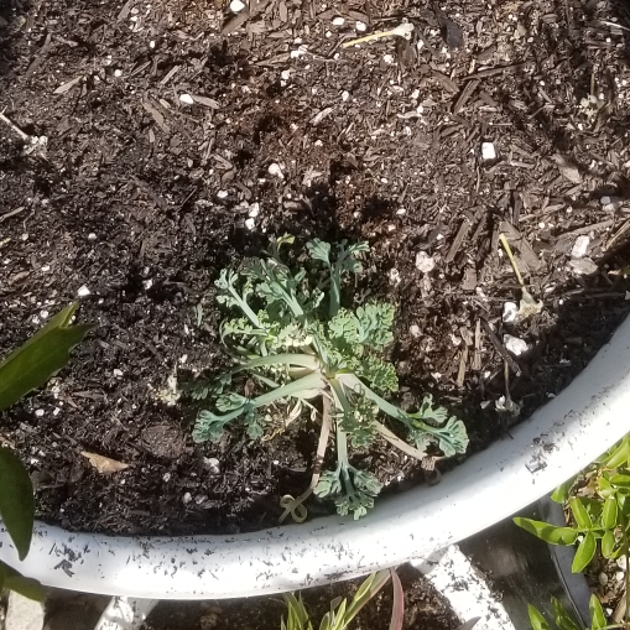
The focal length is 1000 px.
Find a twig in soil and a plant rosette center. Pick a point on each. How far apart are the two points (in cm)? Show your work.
Twig in soil: at (379, 35), depth ≈ 55.6 cm
Plant rosette center: at (317, 369), depth ≈ 50.4 cm
Difference in the image plane ≈ 18.5 cm
Depth difference = 55.6 − 50.4 = 5.2 cm
Distance = √(difference in the image plane² + depth difference²) = √(18.5² + 5.2²) = 19.2 cm
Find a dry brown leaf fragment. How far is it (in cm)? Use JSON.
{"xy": [104, 463], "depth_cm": 51.6}
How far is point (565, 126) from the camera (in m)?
0.55
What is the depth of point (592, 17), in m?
0.55
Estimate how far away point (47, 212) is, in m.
0.54
